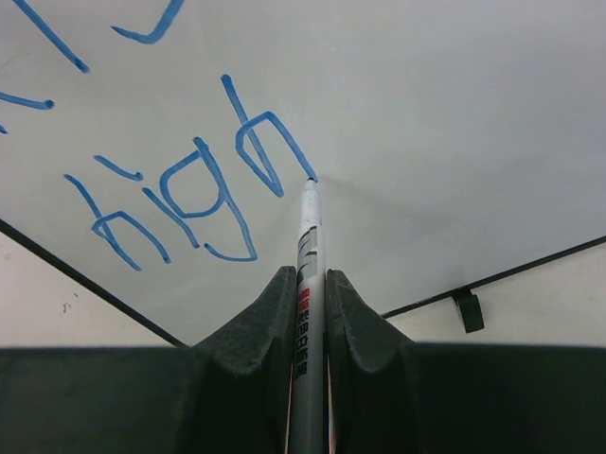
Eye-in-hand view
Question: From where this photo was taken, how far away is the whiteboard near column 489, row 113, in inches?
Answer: 6.9in from the camera.

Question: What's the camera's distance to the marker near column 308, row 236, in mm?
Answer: It's roughly 151mm from the lens.

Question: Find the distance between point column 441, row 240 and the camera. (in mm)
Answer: Close to 233mm.

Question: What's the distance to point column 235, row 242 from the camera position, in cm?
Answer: About 21.4cm from the camera.

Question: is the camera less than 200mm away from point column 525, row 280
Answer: No

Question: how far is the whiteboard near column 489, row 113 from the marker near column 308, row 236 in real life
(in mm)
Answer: Around 99mm, point to point.

